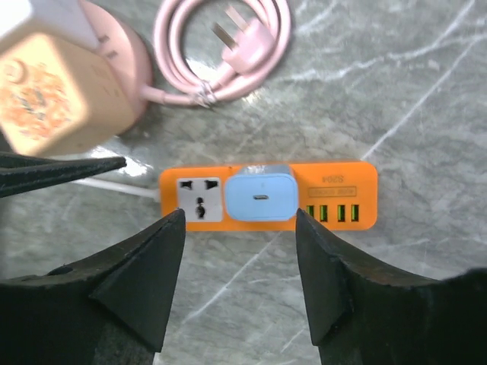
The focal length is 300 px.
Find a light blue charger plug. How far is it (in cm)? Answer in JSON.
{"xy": [261, 194], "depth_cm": 17.5}
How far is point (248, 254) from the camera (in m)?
0.258
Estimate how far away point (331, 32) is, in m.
0.224
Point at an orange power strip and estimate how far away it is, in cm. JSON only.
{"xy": [337, 189], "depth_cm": 21.0}
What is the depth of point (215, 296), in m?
0.267
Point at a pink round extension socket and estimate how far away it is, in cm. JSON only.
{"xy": [122, 47], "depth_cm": 21.6}
